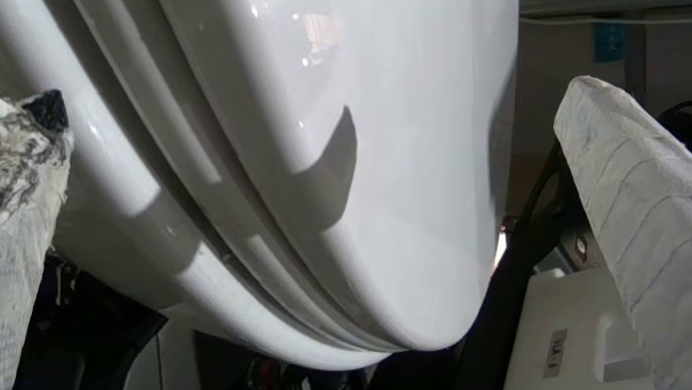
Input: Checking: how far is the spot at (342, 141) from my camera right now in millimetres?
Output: about 171 mm
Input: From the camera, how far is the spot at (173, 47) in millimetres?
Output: about 129 mm
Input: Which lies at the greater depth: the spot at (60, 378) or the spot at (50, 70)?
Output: the spot at (60, 378)
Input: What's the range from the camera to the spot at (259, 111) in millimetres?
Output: about 141 mm
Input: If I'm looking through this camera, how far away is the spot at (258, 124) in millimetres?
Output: about 144 mm
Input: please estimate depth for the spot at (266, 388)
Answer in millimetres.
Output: about 586 mm
